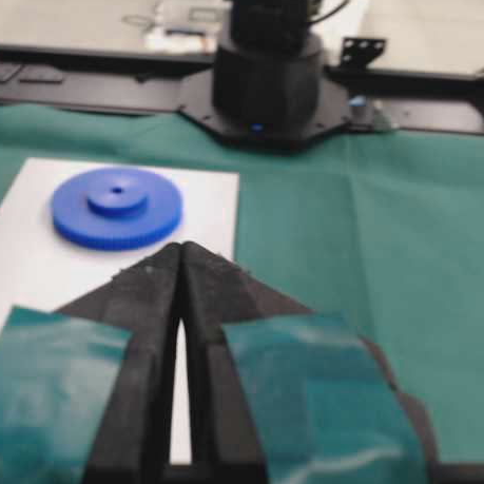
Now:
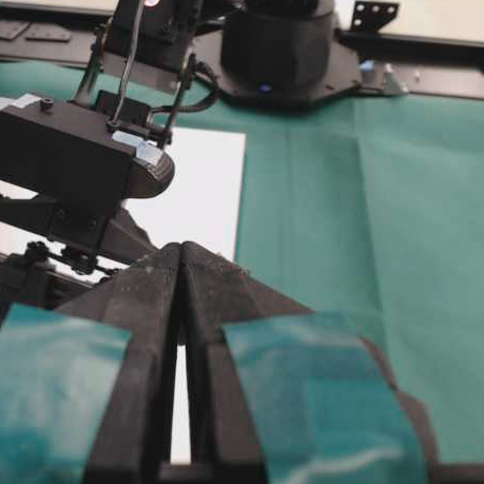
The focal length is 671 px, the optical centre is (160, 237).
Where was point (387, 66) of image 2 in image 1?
[377, 103]
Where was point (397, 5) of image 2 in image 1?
[384, 41]
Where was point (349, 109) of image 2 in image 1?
[340, 146]
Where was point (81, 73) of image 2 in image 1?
[75, 115]
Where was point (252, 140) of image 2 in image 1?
[245, 181]
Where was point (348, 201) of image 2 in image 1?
[342, 240]
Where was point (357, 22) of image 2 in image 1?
[346, 58]
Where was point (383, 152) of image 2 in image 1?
[375, 189]
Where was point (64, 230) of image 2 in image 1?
moved
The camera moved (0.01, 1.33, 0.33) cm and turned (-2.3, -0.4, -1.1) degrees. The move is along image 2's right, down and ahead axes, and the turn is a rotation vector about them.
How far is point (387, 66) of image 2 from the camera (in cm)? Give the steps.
Same point in image 1: (377, 103)
Lens distortion: small
With the camera's turn undone = (377, 103) rotated by (2.3, 0.4, 1.1) degrees = (387, 79)
Disparity in y = 79 - 66 = 13 px
Pixels from centre = 79 - 237 = -158 px
Depth = (focal length × move down - pixels from centre × move ahead) / disparity = (671 × 1.33 - (-158) × 0.33) / 13 = (892.43 - (-52.14)) / 13 = 944.57 / 13 = 72.7 cm
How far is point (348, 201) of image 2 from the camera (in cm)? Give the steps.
Same point in image 1: (342, 240)
Lens distortion: small
With the camera's turn undone = (342, 240) rotated by (2.3, 0.4, 1.1) degrees = (347, 217)
Disparity in y = 217 - 201 = 16 px
Pixels from centre = 217 - 237 = -20 px
Depth = (focal length × move down - pixels from centre × move ahead) / disparity = (671 × 1.33 - (-20) × 0.33) / 16 = (892.43 - (-6.6)) / 16 = 899.03 / 16 = 56.2 cm
